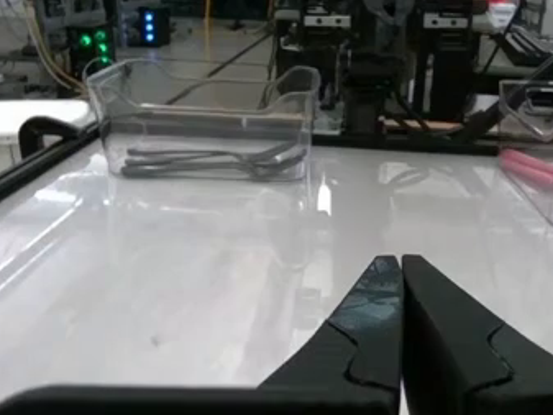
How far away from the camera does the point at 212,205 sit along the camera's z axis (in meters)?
0.535

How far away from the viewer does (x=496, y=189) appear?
22.52 inches

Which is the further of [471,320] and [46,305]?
[46,305]

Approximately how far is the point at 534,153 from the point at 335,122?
0.275 m

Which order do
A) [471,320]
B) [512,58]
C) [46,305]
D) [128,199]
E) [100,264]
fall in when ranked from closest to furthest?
[471,320]
[46,305]
[100,264]
[128,199]
[512,58]

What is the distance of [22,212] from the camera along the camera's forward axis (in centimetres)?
52.6

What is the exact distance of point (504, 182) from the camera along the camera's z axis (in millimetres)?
587

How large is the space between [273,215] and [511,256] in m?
0.221

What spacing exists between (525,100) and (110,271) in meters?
0.555

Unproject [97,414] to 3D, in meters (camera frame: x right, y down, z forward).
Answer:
(-0.012, 0.014, 0.037)

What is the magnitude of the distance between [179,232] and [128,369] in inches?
6.78

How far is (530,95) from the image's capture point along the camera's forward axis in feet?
2.231

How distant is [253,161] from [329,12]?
18.7 centimetres

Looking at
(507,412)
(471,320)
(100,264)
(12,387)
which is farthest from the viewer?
(100,264)

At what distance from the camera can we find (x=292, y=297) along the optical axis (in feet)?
1.290

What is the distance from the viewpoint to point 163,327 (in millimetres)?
366

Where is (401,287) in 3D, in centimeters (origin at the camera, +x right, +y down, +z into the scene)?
(2.1, 1.3, 8.7)

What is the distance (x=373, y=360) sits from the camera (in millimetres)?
64

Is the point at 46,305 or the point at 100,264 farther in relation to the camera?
the point at 100,264

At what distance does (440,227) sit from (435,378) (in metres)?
0.439

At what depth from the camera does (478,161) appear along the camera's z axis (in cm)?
64.9

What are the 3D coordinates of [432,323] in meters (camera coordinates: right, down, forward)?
(0.022, 0.017, 0.073)

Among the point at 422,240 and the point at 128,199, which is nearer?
the point at 422,240
